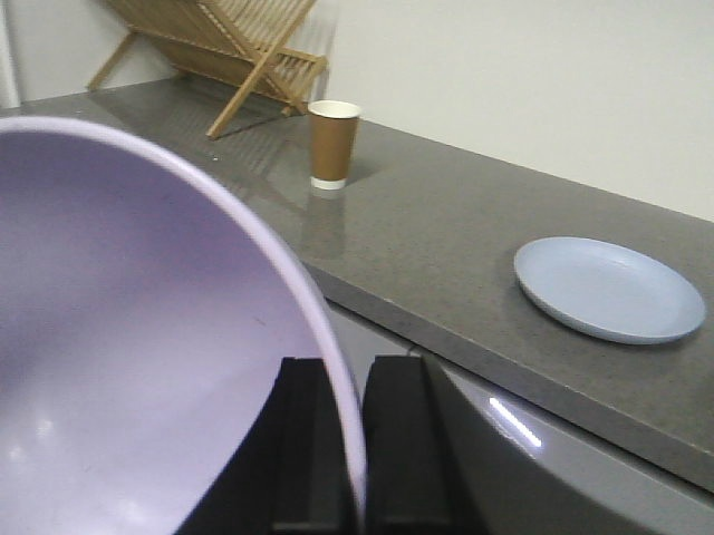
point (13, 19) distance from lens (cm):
114
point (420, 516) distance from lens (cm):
7
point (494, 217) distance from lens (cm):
91
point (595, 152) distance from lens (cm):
105
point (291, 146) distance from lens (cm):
112
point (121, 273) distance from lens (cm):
15
